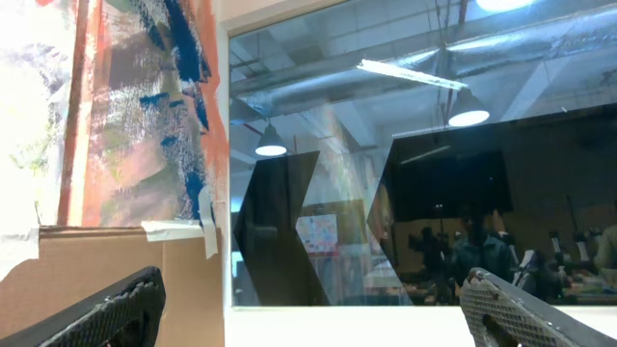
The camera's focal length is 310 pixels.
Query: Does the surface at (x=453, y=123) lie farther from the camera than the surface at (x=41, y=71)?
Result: Yes
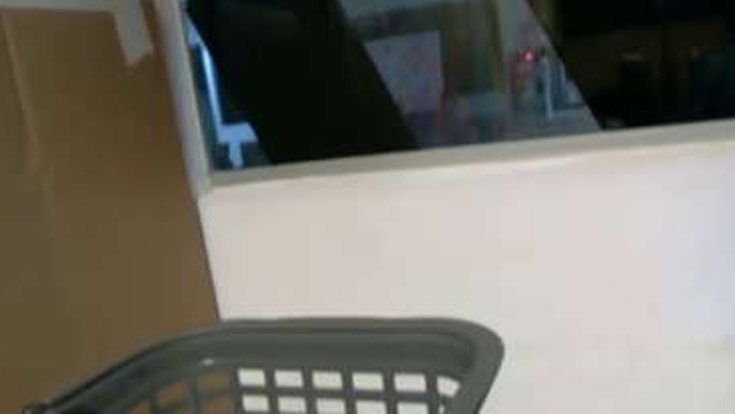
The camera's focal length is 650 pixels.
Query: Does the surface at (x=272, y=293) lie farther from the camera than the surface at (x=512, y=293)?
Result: Yes
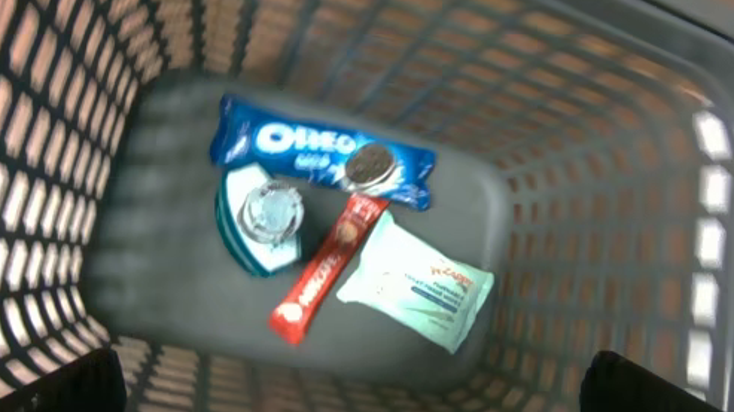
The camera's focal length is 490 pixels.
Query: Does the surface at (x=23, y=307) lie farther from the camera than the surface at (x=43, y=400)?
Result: Yes
